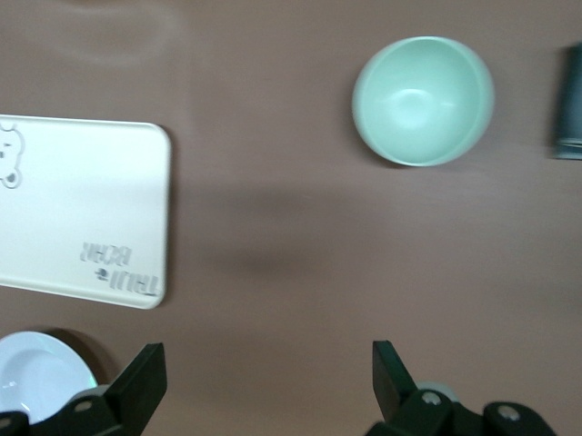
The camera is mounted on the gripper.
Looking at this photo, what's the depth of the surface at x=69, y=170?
520 mm
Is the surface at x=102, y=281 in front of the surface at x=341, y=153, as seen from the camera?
No
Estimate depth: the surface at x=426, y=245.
434 mm
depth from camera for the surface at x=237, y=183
473 mm
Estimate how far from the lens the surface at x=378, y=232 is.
443 mm
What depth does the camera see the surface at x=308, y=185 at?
455 mm
